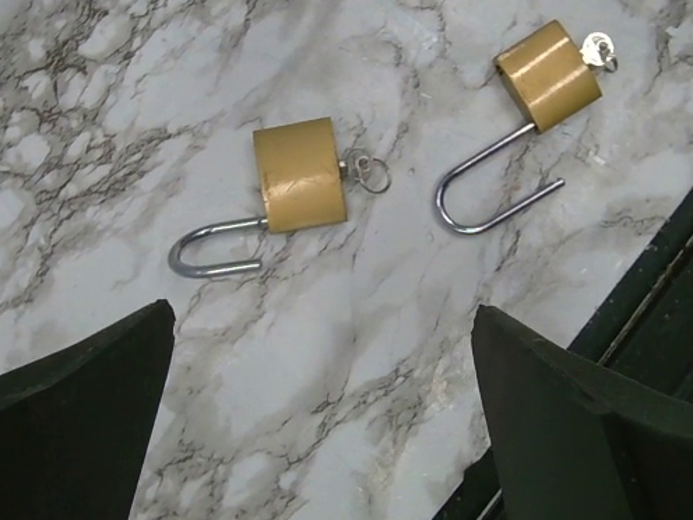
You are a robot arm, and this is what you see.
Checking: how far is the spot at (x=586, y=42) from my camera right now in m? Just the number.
0.345

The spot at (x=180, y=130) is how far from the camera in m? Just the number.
0.361

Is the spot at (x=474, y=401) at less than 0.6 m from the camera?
yes

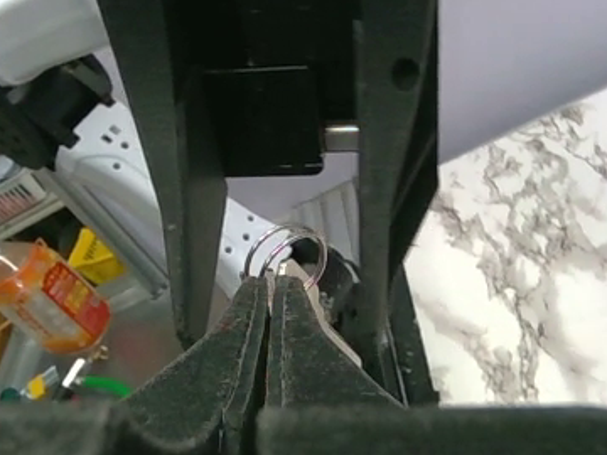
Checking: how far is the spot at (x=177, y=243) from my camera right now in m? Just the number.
0.198

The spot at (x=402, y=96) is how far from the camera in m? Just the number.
0.184

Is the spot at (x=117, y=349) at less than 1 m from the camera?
yes

